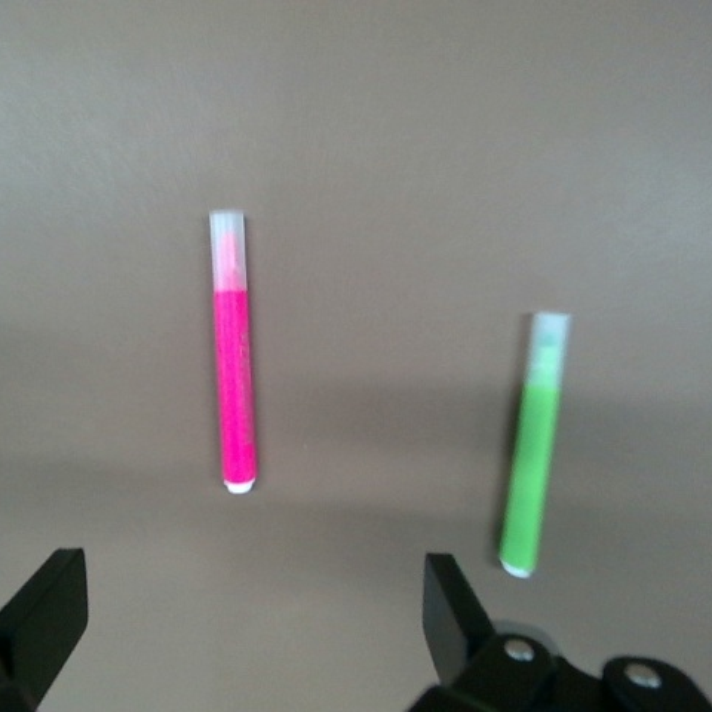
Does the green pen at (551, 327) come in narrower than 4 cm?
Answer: yes
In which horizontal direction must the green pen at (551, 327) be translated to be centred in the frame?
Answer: left
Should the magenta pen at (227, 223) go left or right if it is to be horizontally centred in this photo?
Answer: right
